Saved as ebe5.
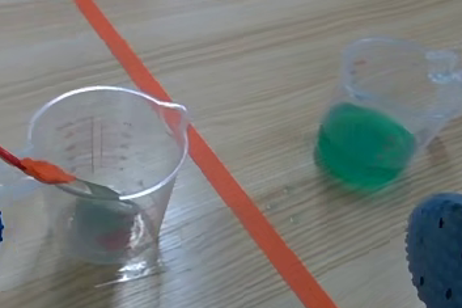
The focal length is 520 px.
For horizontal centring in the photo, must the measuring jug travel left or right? left
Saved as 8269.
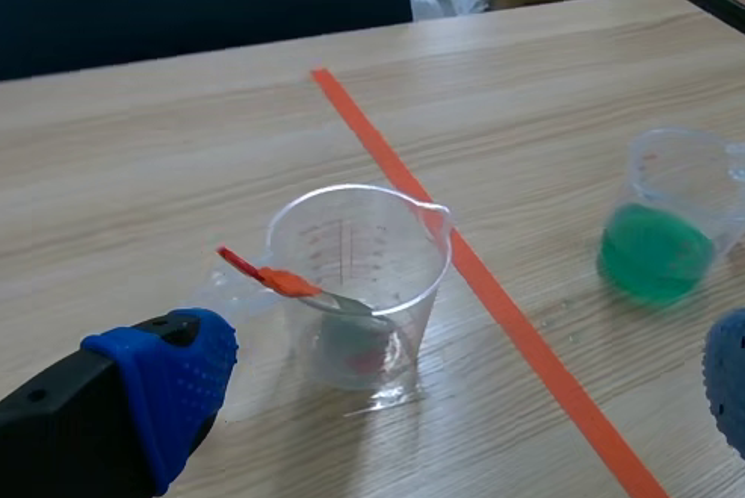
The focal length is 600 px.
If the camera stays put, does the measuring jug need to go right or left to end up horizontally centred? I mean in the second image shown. left
